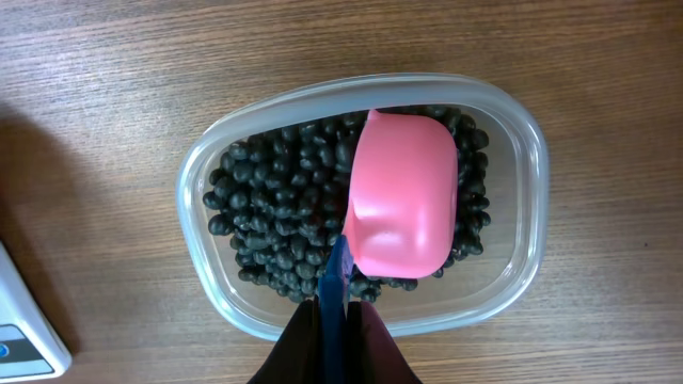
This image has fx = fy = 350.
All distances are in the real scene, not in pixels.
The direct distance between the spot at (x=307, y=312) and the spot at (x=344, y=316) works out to 0.01m.
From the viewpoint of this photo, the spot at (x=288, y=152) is 0.16m away.
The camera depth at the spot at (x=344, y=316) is 0.08m.
